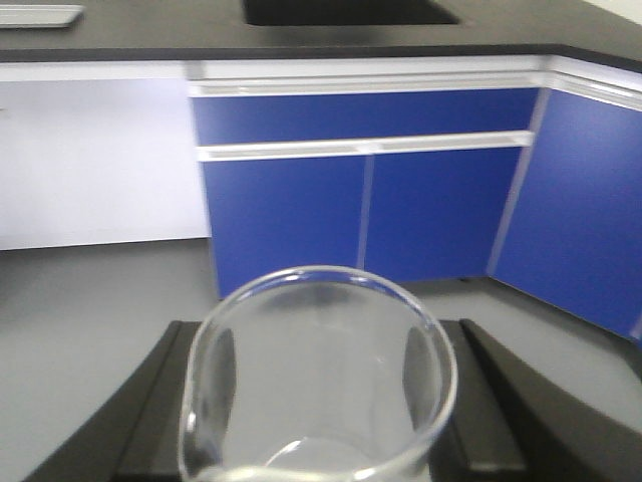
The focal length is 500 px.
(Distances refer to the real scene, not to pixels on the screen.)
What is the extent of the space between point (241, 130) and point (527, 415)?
3.420 feet

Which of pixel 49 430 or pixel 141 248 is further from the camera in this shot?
pixel 141 248

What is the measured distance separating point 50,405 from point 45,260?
22.14 inches

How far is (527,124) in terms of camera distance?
119.1cm

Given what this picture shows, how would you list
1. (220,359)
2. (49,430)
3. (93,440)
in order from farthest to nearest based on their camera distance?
(49,430) > (220,359) > (93,440)

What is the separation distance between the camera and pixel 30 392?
118.7cm

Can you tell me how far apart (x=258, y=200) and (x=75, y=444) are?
1122 mm

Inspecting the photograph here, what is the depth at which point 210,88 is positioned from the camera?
100.8 centimetres

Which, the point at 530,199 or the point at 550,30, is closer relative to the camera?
the point at 550,30

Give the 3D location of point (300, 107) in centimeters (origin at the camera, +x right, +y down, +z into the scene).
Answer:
(-4.1, -25.2, 106.6)

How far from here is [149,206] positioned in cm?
156.4

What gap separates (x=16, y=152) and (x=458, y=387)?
1573 millimetres

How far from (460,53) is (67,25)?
0.80 metres

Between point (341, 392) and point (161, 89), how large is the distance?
4.483 feet

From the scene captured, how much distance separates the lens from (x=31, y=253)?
5.227 feet

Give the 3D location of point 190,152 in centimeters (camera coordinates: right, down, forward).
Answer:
(-38.5, -21.7, 147.6)

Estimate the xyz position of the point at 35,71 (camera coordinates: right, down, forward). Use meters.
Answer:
(-0.522, -0.282, 0.919)

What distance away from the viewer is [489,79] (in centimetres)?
110.4

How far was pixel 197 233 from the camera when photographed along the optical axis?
1.66 metres

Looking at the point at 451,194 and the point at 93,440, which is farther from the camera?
the point at 451,194

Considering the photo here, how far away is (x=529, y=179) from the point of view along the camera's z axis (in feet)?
4.13

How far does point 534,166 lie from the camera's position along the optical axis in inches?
48.70

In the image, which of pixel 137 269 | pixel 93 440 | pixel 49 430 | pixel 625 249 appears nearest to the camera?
pixel 93 440
